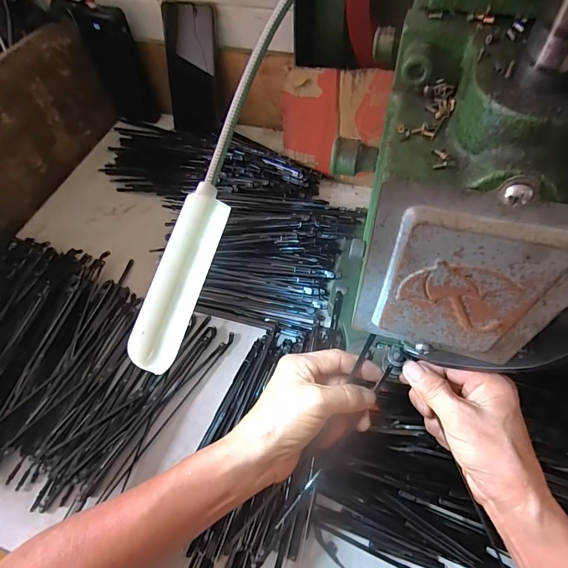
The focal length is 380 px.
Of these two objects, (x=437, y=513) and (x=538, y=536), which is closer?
(x=538, y=536)

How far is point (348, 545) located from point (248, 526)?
7.9 centimetres

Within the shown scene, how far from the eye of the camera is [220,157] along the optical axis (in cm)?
18.5

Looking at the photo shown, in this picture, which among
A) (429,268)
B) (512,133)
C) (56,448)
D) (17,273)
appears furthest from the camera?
(17,273)

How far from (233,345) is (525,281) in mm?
290

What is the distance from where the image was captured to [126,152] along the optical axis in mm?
580

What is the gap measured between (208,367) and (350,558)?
7.99 inches

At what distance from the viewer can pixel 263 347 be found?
374 mm

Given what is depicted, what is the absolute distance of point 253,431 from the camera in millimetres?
243

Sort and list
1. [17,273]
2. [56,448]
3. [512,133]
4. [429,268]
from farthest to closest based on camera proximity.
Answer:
[17,273], [56,448], [429,268], [512,133]

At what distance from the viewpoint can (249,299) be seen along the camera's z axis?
41.5 cm

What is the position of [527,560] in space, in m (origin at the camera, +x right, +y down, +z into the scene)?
(0.149, 0.170, 0.224)

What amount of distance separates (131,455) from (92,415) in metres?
0.06

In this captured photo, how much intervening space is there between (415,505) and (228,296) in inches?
10.33

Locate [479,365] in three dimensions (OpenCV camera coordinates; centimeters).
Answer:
(14.0, 5.9, 26.7)

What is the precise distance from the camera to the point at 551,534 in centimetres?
21.4

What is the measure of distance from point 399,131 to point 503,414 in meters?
0.20

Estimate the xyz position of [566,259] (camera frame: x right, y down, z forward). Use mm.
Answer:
(104, -9, 137)

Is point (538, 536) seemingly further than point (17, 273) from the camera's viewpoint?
No

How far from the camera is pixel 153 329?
15.8cm

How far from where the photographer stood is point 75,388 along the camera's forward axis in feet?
1.19

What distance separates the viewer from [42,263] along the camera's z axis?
43.3cm
